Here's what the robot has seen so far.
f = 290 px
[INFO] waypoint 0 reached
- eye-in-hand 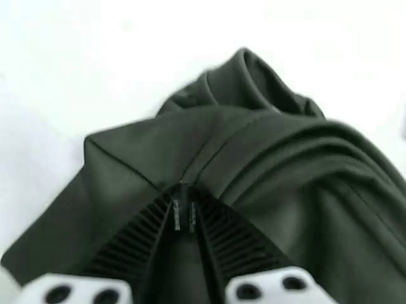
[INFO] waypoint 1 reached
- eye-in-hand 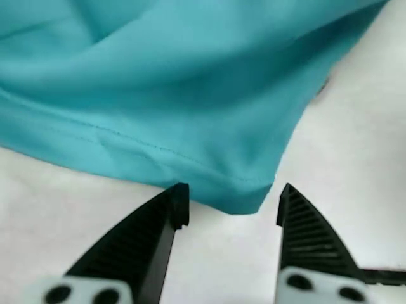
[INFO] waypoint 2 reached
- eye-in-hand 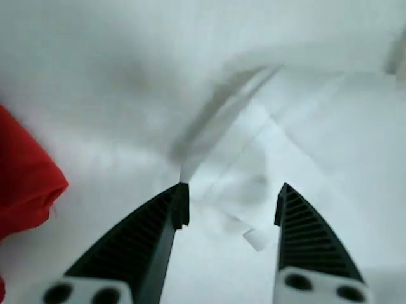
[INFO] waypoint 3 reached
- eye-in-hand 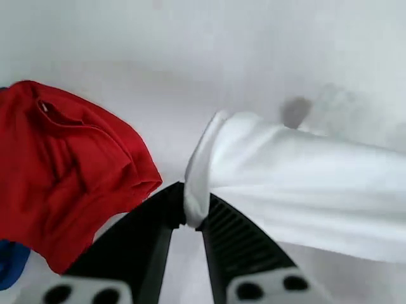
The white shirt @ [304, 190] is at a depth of 7.0 inches.
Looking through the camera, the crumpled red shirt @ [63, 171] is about 10.9 inches away.
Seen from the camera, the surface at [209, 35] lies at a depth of 12.0 inches.
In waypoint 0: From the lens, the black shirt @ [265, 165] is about 5.1 inches away.
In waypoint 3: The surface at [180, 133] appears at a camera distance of 11.9 inches.
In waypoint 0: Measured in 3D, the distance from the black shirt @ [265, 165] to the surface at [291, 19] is 3.3 inches.
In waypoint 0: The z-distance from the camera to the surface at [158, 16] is 6.3 inches.
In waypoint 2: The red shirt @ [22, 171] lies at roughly 4.7 inches from the camera.
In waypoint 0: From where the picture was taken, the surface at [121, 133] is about 5.8 inches away.
